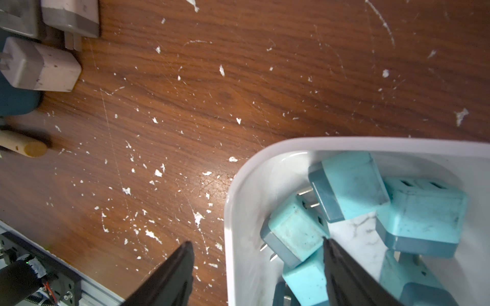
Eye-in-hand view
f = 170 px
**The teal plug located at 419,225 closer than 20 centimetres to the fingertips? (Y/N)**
Y

